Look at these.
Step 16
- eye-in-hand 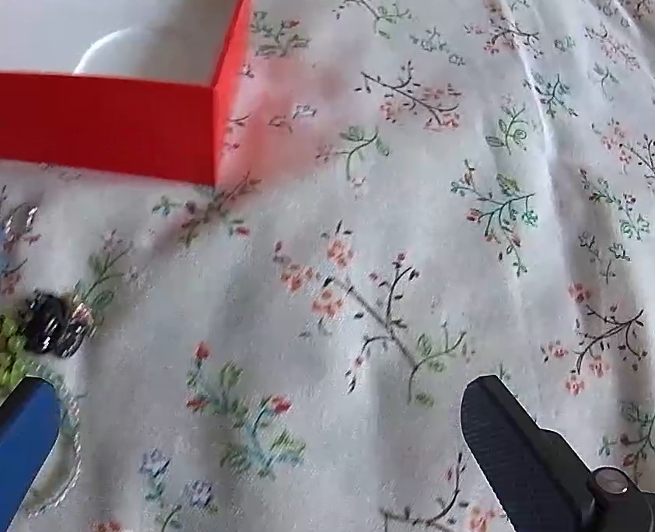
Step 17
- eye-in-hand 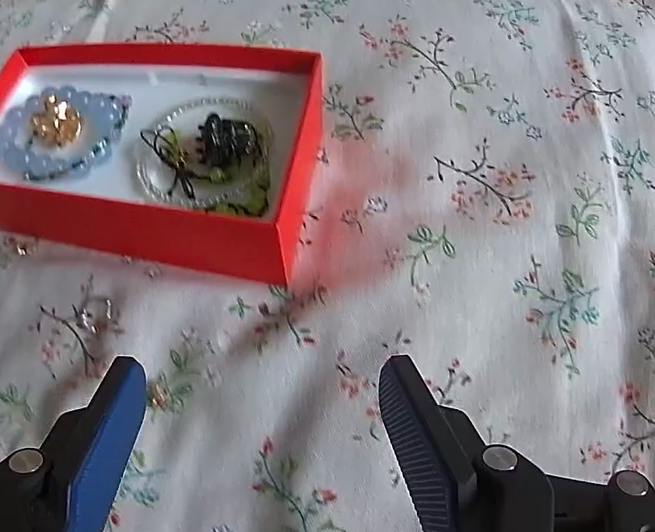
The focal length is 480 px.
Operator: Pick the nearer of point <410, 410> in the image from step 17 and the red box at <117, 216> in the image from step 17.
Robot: Point <410, 410> in the image from step 17
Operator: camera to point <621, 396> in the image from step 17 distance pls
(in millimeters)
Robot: 187 millimetres
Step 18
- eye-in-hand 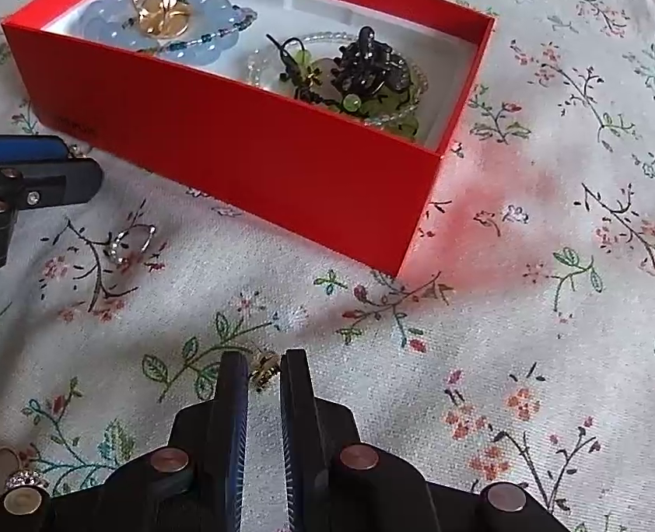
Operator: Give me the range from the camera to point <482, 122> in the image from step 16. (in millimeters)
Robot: 231 millimetres
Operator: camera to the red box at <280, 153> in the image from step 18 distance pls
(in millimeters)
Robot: 138 millimetres
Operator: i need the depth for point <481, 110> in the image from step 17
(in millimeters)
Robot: 252 millimetres
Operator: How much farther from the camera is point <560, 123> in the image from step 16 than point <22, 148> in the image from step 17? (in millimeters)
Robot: 45 millimetres
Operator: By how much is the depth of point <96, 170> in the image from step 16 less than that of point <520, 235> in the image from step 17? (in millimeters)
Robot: 33 millimetres
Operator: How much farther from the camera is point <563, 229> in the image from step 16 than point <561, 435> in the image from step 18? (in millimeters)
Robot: 86 millimetres
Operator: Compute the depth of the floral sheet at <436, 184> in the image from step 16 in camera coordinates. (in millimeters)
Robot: 208 millimetres
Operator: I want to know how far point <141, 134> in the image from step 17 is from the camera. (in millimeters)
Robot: 210 millimetres
